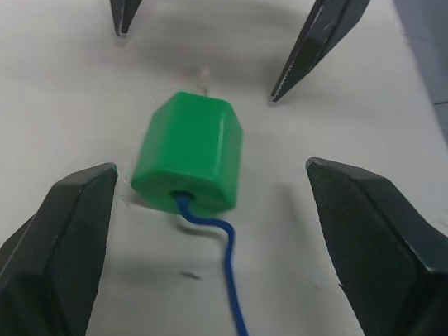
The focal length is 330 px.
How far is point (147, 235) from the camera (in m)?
0.10
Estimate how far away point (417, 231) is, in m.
0.06
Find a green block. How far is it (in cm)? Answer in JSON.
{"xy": [191, 153], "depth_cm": 8.9}
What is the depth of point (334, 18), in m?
0.11
